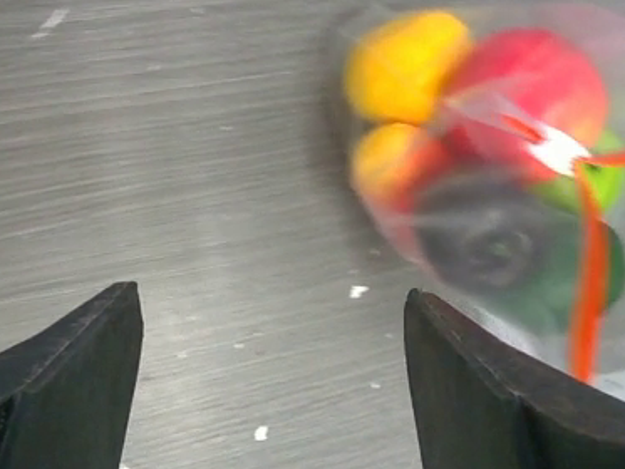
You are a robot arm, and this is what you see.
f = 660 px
What depth does the camera see pixel (25, 201) at, in inches? A rough figure will do. Just the number.
14

Depth to pixel (294, 128), please. Answer in inches. A rough figure will do. Just the number.
16

distance pixel (211, 412) and pixel (294, 128)
Answer in inches. A rough figure will do. Just the number.
7

What's the z-distance of pixel (118, 307) from the camera, in inches? A rough figure will do. Just the number.
5

In the actual world, pixel (25, 201) is how far from pixel (118, 307), in inches? A rough figure will do. Just the number.
10

Which is more close to camera, pixel (96, 391) or pixel (211, 412)?
pixel (96, 391)

Give me the depth of pixel (359, 464). Answer in inches. A rough figure will do. Just the number.
17

From pixel (471, 141), how far is pixel (359, 464), in inches? A rough figure will do. Just the number.
9

